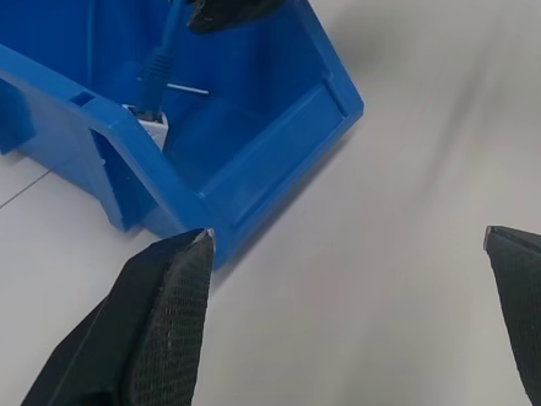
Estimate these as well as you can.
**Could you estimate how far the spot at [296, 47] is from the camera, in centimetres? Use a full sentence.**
Looking through the camera, the spot at [296, 47] is about 23.8 cm away.

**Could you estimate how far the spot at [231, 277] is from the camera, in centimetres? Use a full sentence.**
Looking through the camera, the spot at [231, 277] is about 22.7 cm away.

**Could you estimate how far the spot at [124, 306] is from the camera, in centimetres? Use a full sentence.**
Looking through the camera, the spot at [124, 306] is about 7.0 cm away.

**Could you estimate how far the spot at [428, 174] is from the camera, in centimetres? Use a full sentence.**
Looking through the camera, the spot at [428, 174] is about 27.0 cm away.

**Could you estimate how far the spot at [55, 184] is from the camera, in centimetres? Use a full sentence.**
Looking through the camera, the spot at [55, 184] is about 26.8 cm away.

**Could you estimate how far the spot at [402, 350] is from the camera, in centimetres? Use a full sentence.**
Looking through the camera, the spot at [402, 350] is about 19.6 cm away.

